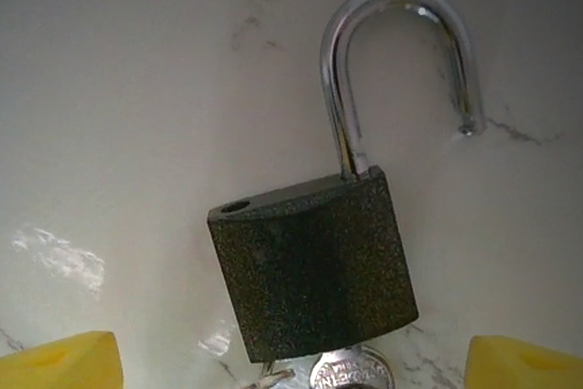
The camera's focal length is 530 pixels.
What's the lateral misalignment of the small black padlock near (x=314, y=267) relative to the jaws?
That's 0.3 cm to the right.
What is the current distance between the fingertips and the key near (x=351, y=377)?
Looks like 1.5 cm.
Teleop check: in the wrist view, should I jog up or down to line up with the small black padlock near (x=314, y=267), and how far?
A correction of 1.7 cm up.
